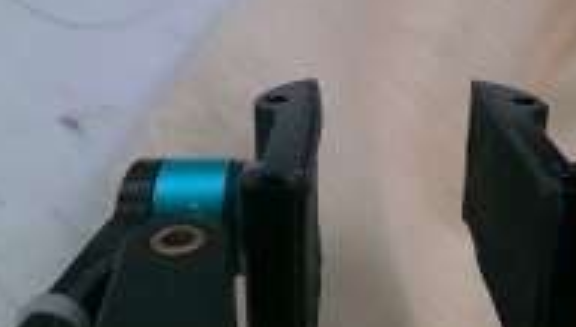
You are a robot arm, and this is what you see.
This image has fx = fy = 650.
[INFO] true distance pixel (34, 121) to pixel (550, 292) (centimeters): 13.8
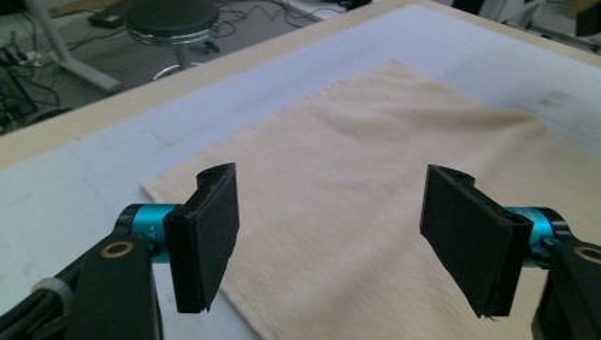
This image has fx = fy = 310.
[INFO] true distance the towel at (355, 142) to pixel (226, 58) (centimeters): 22.9
